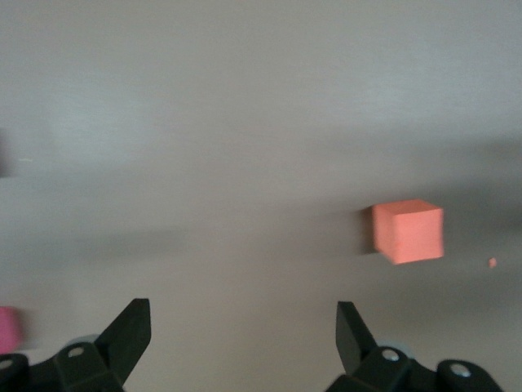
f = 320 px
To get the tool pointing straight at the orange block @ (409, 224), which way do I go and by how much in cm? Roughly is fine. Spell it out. Right eighteen centimetres, up two centimetres
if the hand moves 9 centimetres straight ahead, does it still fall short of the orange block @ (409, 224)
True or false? True
